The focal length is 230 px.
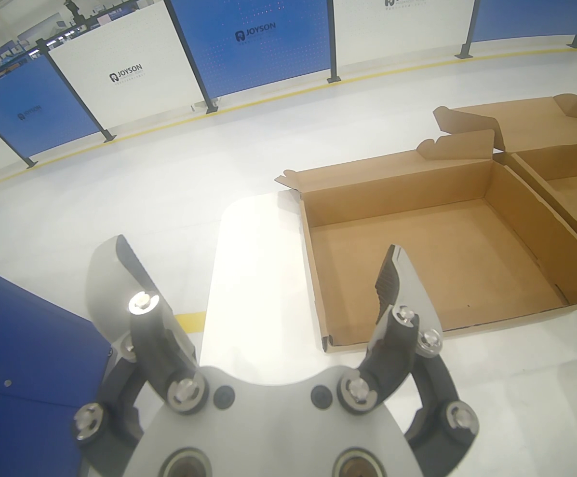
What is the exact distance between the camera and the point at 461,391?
0.238 metres

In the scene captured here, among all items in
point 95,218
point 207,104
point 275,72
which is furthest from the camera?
point 207,104

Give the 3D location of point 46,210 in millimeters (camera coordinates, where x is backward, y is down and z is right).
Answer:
(-2047, -280, -2406)

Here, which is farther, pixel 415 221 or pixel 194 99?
pixel 194 99

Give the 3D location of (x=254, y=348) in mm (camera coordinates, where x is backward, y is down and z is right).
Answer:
(-303, 147, -45)

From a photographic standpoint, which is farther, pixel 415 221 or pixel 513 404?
pixel 415 221

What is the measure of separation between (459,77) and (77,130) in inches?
179.42

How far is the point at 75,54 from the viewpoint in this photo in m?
2.133

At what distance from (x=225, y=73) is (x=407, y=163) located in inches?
113.55

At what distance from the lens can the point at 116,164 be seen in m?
2.337

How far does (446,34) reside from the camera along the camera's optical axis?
233.1 cm

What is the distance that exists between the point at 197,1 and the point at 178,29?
12.64 inches

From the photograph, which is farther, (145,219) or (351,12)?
(351,12)

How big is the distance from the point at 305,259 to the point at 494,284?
0.257 metres

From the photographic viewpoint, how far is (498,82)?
2068mm

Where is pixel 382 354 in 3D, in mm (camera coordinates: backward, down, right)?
(-77, 39, 31)

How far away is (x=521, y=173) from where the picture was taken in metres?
0.329

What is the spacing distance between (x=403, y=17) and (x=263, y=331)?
324.3 cm

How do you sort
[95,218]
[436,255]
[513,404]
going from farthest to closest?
[95,218], [436,255], [513,404]

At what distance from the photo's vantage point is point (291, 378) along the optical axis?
0.910 ft

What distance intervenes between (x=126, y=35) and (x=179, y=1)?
2.183ft

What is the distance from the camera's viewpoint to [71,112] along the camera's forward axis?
2.581 meters

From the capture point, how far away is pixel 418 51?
8.263 feet
